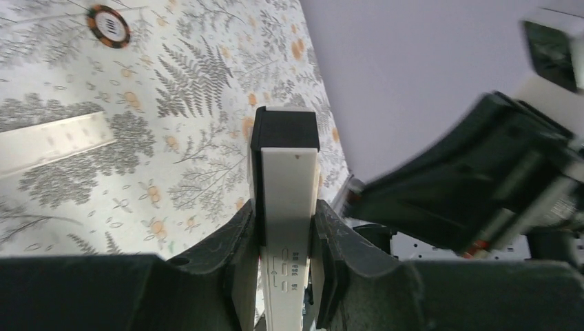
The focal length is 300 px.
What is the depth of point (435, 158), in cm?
20.1
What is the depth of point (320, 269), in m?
0.10
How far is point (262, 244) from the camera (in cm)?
12.3
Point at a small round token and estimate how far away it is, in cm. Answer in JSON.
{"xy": [106, 22], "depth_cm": 28.1}
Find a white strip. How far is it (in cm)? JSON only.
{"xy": [35, 145], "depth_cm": 22.0}
